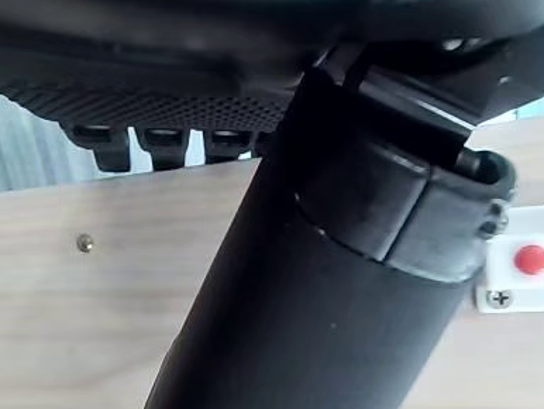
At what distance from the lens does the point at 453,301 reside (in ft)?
0.18

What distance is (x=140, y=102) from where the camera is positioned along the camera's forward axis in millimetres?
77

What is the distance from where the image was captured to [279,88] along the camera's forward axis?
64mm

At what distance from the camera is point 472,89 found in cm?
5.6

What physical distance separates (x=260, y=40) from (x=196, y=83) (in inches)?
0.52

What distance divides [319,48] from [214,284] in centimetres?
3.3

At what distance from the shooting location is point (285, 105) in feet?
0.25

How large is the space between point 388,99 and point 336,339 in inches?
1.14

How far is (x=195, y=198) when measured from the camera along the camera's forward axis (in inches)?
6.12

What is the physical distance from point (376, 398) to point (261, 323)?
1.8 centimetres

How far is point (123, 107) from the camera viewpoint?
0.256ft

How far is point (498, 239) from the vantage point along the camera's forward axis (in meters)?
0.13

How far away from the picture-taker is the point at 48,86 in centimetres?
6.4

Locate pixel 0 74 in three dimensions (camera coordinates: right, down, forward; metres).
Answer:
(-0.036, -0.017, 0.056)

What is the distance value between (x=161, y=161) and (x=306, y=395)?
0.392ft

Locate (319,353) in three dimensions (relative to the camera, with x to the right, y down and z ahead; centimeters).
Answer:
(0.6, 1.8, 5.0)

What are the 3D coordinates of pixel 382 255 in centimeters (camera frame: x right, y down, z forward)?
(1.3, 0.6, 4.9)
